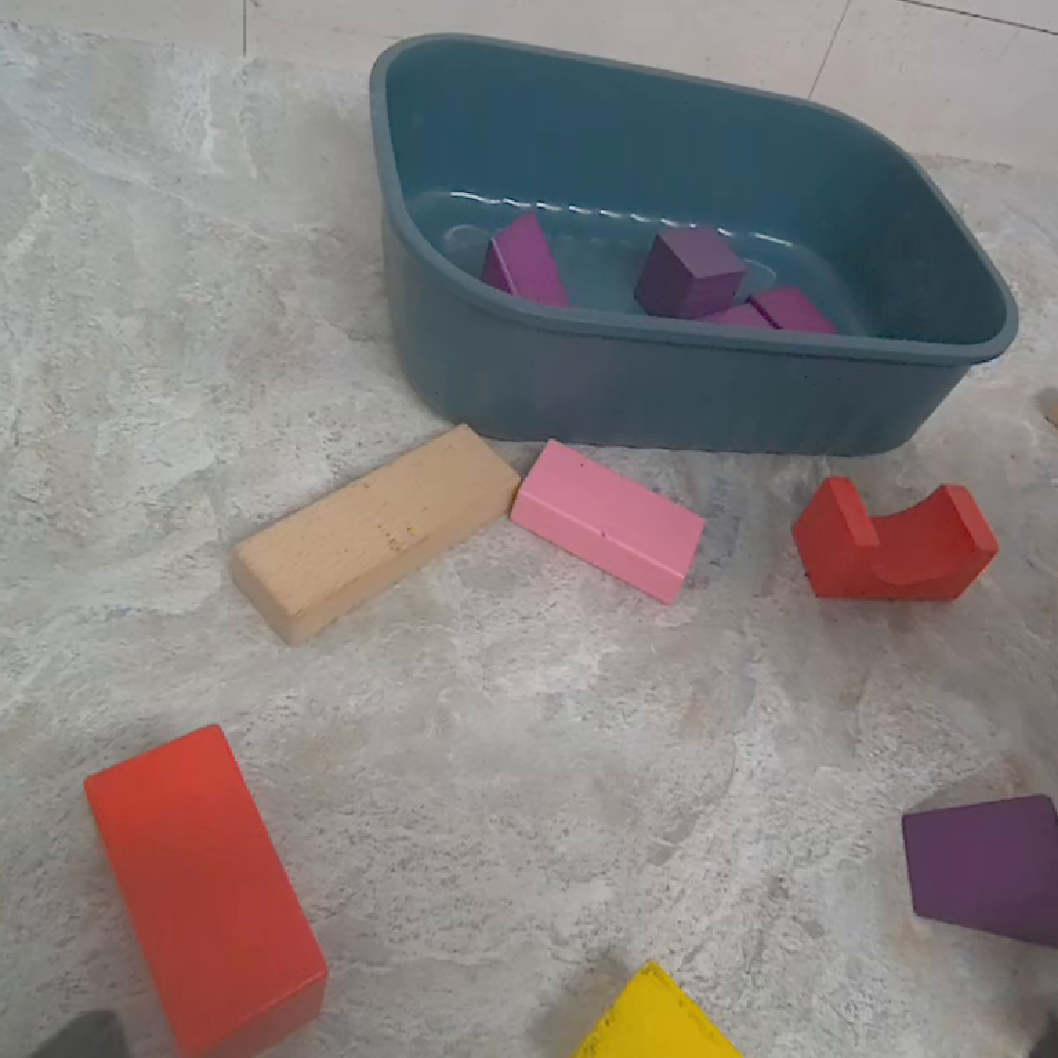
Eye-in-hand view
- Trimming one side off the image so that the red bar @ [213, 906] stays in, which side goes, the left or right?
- Right.
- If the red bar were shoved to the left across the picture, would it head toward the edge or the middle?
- The edge.
